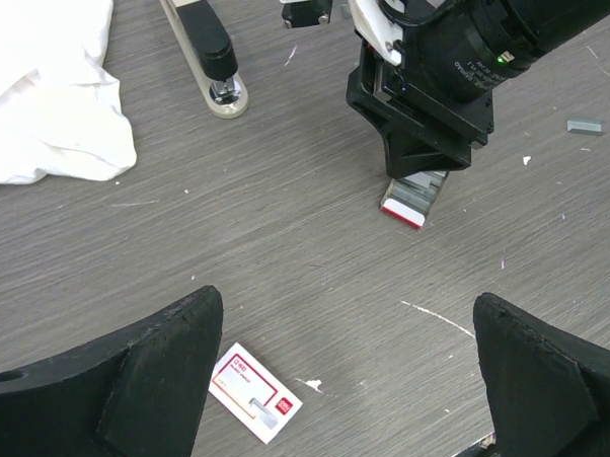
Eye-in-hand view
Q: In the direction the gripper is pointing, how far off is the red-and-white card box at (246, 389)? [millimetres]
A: 43 mm
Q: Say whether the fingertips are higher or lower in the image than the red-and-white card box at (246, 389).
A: higher
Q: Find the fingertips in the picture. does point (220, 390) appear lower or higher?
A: lower
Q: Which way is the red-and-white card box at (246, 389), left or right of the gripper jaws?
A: left
